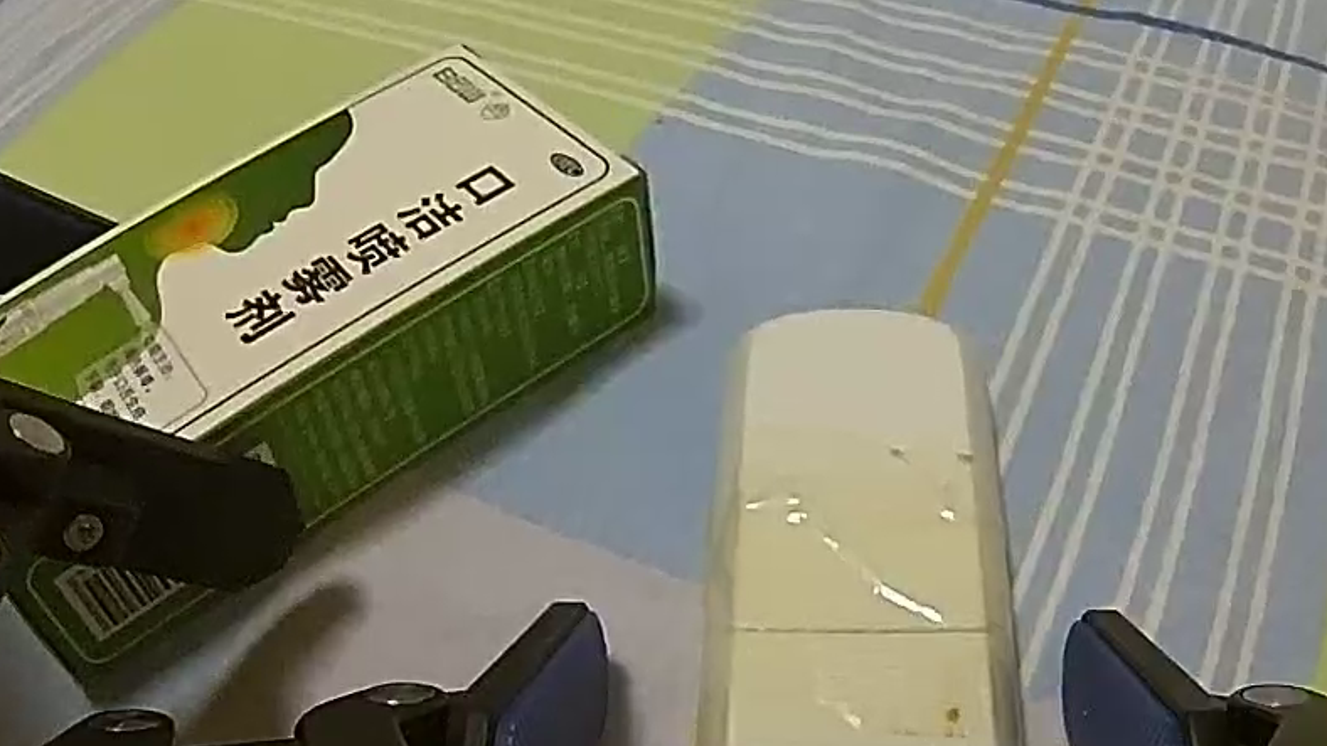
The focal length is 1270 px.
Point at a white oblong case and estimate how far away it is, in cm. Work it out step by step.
Location: (866, 642)
Opposite edges: (708, 649), (1017, 649)
Span in pixels = 1017 - 708 = 309 px
Real span ~ 3.5 cm
Depth = focal length * real span / span in pixels = 1270 * 3.5 / 309 = 14.4 cm
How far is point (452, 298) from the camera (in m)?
0.177
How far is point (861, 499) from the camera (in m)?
0.152
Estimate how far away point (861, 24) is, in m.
0.273
